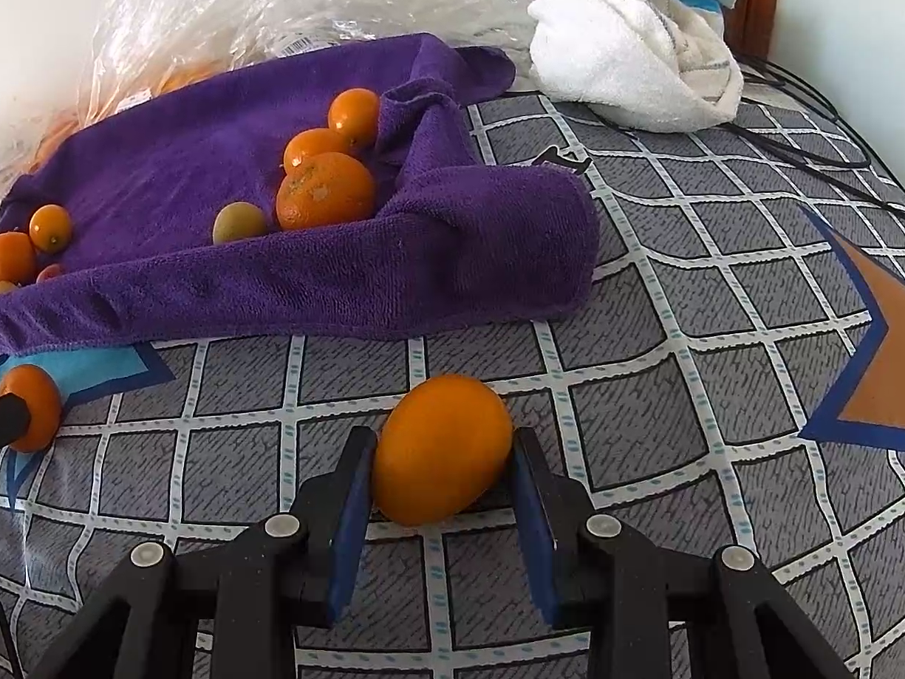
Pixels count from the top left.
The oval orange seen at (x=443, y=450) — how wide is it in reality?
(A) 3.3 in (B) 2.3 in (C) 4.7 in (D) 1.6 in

D

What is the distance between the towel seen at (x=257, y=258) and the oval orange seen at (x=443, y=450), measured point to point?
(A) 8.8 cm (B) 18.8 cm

A

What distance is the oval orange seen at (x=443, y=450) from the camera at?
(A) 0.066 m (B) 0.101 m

B

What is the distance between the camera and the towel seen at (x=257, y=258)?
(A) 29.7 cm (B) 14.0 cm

B

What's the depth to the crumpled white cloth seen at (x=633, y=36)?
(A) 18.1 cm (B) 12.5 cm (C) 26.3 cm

A

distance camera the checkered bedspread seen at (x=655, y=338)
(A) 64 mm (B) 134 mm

B

